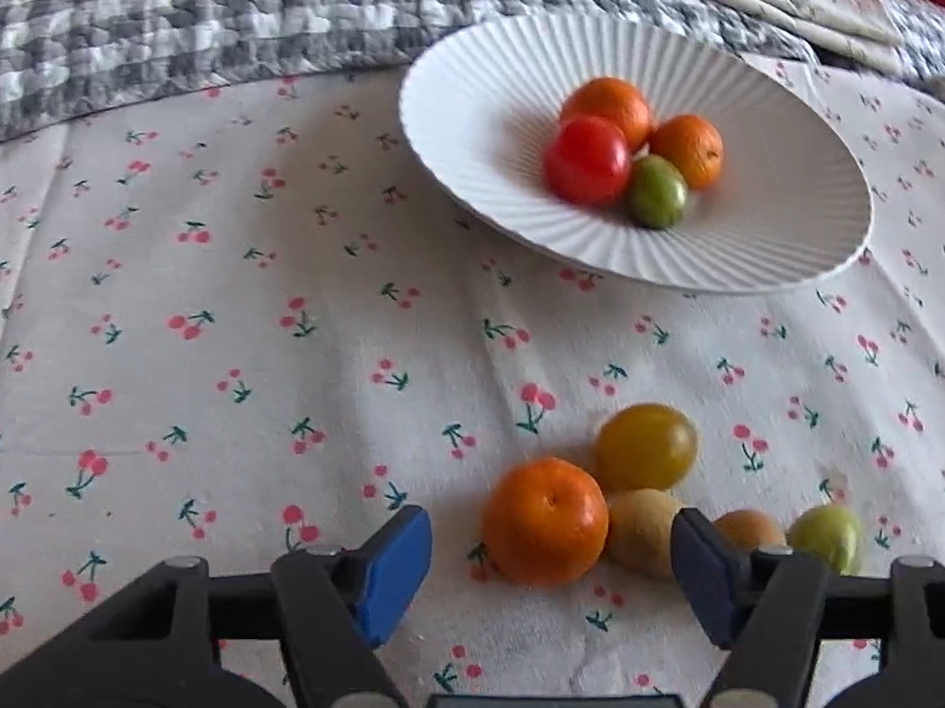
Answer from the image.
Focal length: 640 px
> I want the one farther from the camera, the cherry-print cloth seen at (213, 323) or the red tomato seen at (588, 152).
red tomato
> How wide is the red tomato seen at (588, 152), so I know how far to open the claw in cm? Just the number.
3.6
> Kindly provide the distance between the tan round fruit seen at (641, 514) and the white ribbed bowl seen at (785, 218). Measure in cm. Just the number.
16.1
